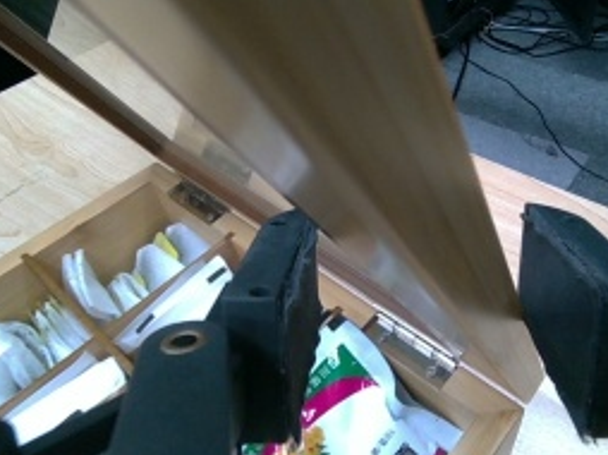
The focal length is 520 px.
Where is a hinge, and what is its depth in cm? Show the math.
Position in the image: (393, 336)
Edge pixels: (371, 323), (451, 375)
Size in the image = sqrt((451 - 371)^2 + (375 - 323)^2) = 95 px
True size ≈ 3.7 cm
Depth = focal length * true size / size in the image = 520 * 3.7 / 95 = 20.3 cm
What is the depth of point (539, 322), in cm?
9.3
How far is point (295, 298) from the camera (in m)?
0.08
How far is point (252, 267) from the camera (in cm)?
7.9
